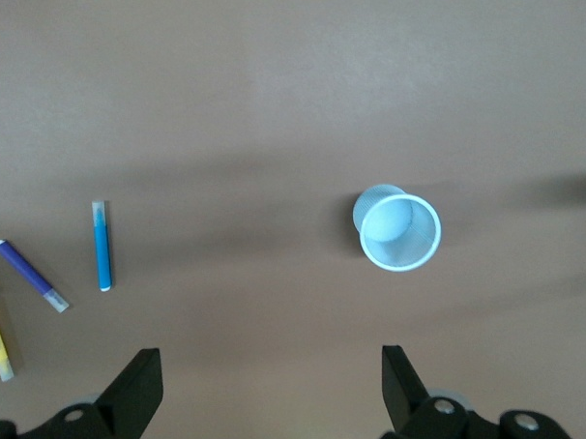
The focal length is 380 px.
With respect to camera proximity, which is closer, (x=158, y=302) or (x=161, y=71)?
(x=161, y=71)

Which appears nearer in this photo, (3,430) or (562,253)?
(3,430)

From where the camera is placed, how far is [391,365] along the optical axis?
13.5cm

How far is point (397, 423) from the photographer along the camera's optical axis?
12.8cm

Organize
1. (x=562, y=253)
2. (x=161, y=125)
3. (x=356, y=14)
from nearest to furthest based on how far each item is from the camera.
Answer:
(x=356, y=14) → (x=161, y=125) → (x=562, y=253)

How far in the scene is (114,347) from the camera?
58.0 cm

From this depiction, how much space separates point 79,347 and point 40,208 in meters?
0.22

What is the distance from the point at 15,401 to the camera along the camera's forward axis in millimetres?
612

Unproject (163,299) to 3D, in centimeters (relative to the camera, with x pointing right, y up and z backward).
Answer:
(-19.1, -11.8, -55.5)

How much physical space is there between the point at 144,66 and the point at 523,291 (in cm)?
60.3

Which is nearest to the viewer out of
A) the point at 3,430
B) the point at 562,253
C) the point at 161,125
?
the point at 3,430

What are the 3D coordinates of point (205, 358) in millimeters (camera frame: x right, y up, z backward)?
(-135, -215, -581)

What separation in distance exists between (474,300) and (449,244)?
98mm

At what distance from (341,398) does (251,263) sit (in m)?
0.27

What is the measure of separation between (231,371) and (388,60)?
0.50 metres

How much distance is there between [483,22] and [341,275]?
367 millimetres

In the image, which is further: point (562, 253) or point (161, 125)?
point (562, 253)

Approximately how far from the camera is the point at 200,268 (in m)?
0.54

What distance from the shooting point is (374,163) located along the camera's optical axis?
1.615 ft

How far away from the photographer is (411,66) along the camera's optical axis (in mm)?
458

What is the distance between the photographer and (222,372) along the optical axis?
0.59 meters

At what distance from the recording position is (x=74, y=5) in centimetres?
45.0

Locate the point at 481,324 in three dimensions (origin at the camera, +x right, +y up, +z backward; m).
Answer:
(0.280, -0.157, -0.552)
